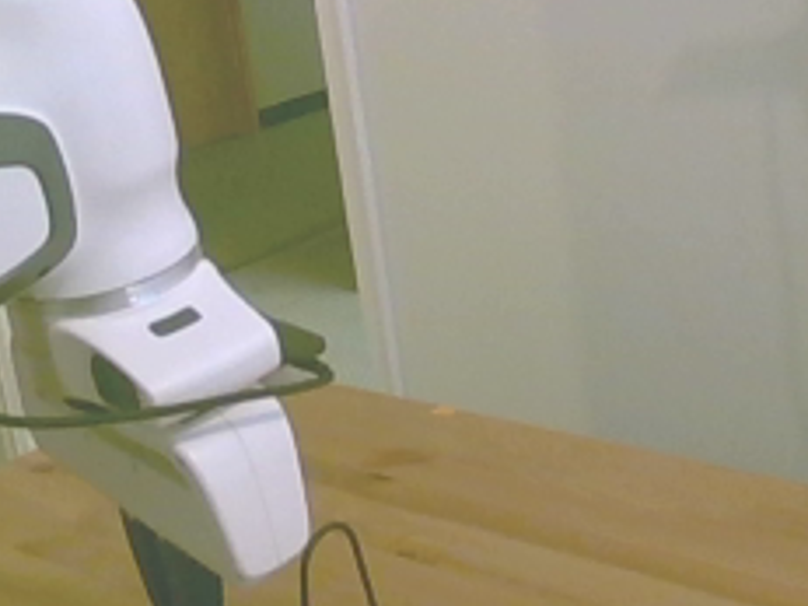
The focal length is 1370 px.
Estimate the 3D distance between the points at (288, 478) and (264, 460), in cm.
1.5
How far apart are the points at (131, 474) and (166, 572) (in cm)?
6.1
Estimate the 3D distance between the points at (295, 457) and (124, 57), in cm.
17.8
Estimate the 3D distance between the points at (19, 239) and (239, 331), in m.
0.10
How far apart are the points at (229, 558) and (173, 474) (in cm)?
4.4
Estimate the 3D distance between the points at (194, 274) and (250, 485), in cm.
9.5
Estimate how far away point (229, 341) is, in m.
0.56
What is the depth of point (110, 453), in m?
0.63
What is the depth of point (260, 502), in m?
0.56
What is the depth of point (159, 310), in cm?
57.4
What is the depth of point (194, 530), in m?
0.58
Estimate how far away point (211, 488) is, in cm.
54.7
